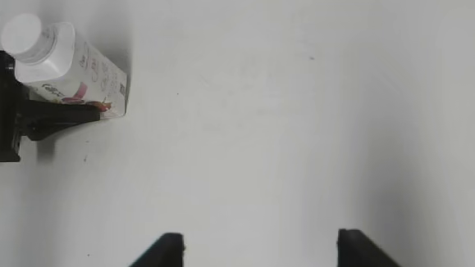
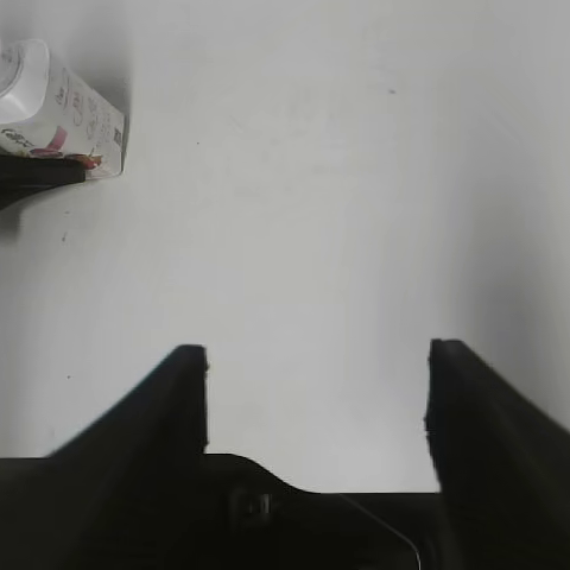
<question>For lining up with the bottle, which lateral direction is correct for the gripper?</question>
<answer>left</answer>
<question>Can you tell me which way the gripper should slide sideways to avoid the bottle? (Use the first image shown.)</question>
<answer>right</answer>
